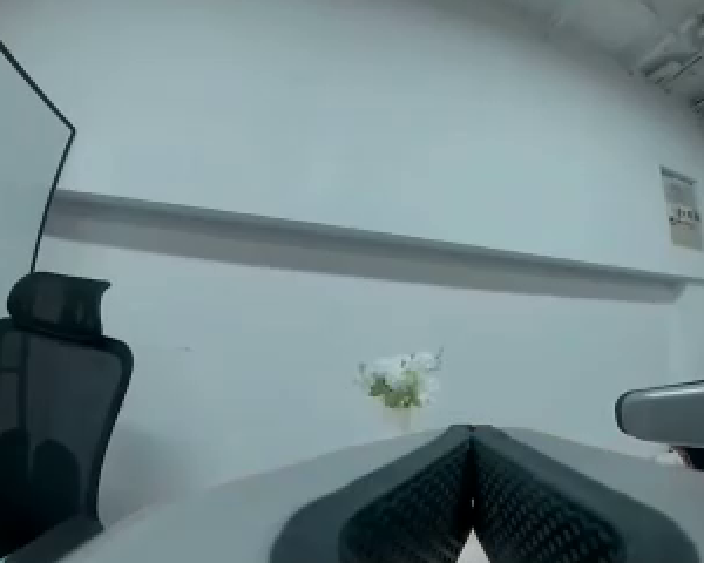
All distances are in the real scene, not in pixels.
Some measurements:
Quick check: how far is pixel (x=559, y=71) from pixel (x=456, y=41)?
67 cm
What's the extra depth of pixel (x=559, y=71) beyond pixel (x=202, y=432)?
28 cm
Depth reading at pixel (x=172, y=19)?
139 cm
